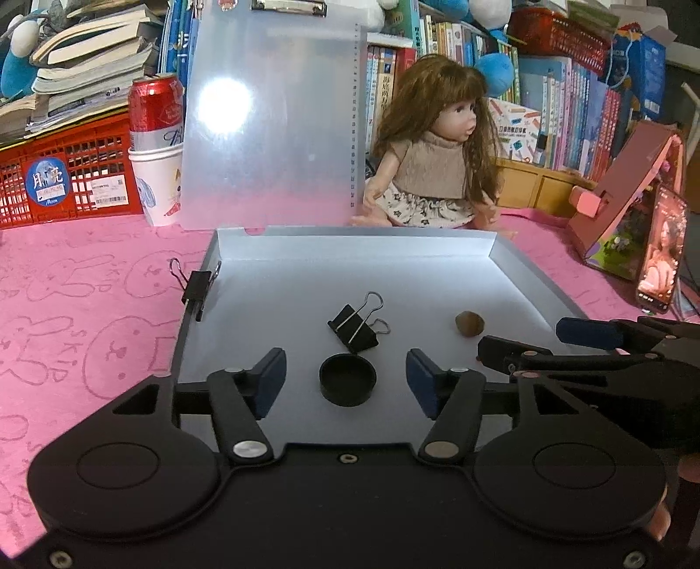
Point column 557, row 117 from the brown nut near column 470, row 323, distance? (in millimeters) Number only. 478
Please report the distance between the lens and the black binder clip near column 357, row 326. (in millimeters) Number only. 218
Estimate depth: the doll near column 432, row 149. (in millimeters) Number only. 372
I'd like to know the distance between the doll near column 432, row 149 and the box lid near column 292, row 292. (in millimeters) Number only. 252
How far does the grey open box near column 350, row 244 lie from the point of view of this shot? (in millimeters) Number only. 307
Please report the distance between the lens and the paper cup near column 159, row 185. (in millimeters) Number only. 321
